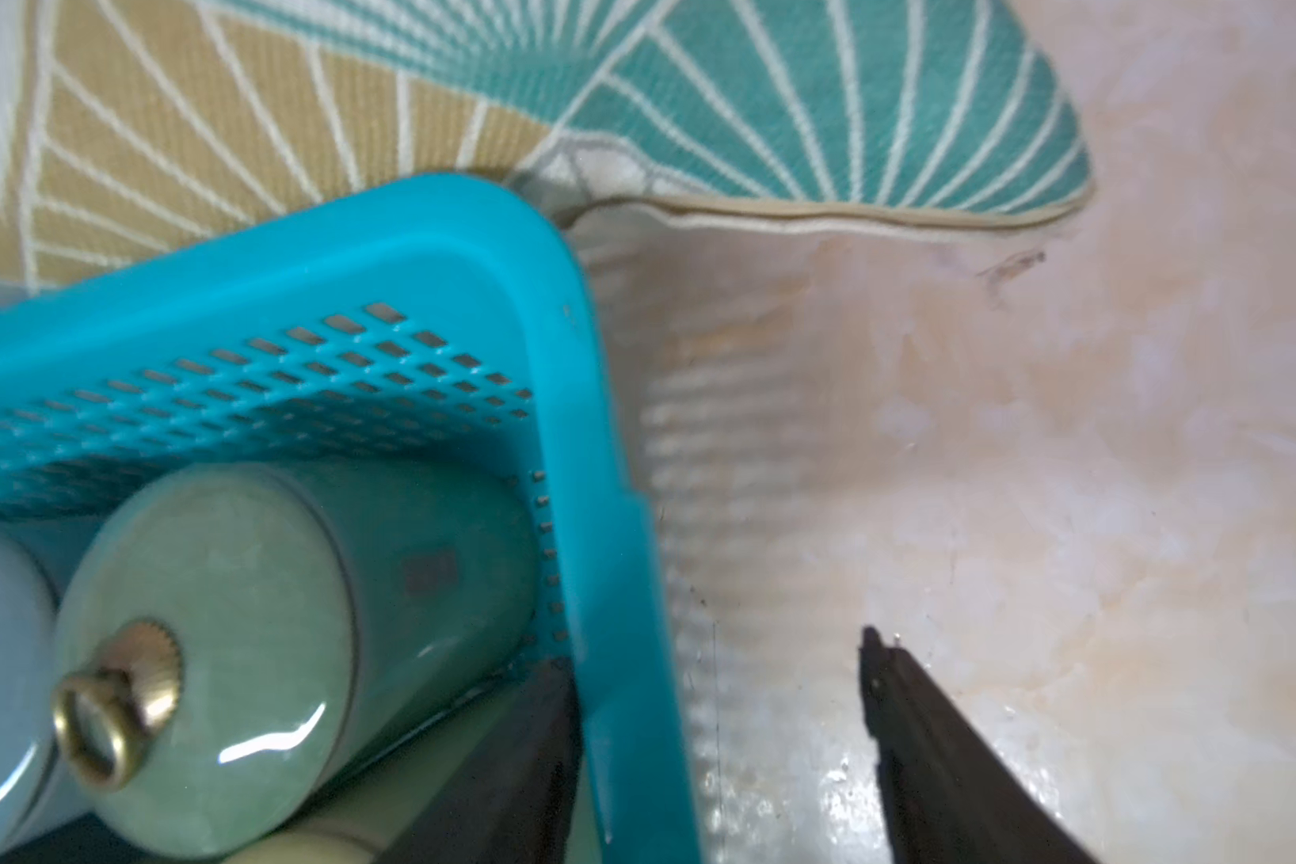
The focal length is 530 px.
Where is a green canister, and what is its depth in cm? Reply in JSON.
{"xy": [226, 666], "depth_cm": 11.2}
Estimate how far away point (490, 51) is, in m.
0.089
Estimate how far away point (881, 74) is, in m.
0.091
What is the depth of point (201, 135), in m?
0.098
